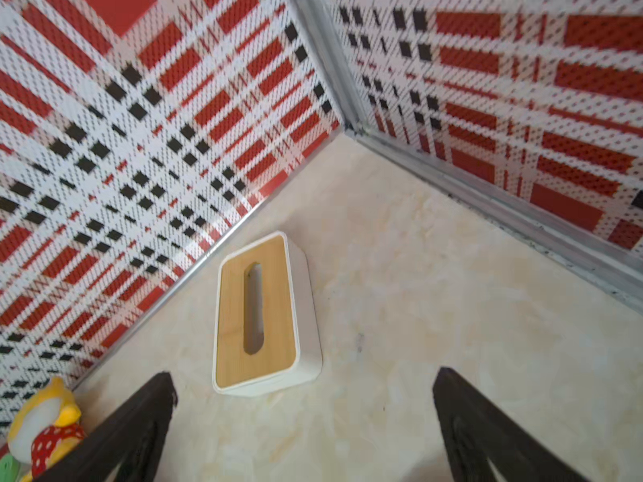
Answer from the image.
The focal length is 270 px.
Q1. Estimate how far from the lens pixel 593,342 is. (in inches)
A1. Around 9.9 in.

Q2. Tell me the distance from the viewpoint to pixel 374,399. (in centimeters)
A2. 29.6 cm, roughly.

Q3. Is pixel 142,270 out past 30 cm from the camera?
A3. Yes.

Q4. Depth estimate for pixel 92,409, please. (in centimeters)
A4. That's 47.3 cm.

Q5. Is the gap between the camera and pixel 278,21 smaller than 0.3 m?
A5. No.

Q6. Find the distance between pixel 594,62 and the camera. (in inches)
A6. 8.3 in or so.

